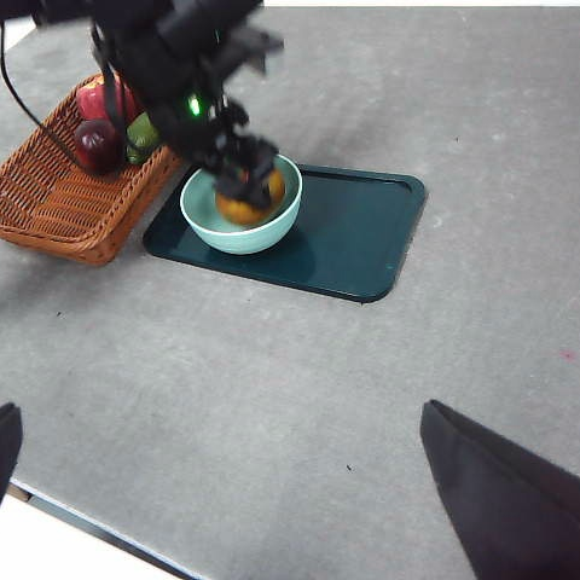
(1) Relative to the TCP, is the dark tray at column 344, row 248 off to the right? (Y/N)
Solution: Y
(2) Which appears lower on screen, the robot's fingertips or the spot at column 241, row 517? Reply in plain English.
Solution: The spot at column 241, row 517 is lower in the picture.
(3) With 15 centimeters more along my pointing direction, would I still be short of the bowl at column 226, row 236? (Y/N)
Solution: Y
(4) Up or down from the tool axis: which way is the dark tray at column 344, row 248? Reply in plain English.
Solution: To aim directly at the dark tray at column 344, row 248, the end effector must shift, in its own frame, down.
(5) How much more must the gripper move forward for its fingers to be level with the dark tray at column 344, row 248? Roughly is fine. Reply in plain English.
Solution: The approach depth from the fingertips to the dark tray at column 344, row 248 is about 16 inches.
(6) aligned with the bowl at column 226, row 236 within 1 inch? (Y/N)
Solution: N
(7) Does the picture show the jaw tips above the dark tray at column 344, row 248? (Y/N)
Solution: N.
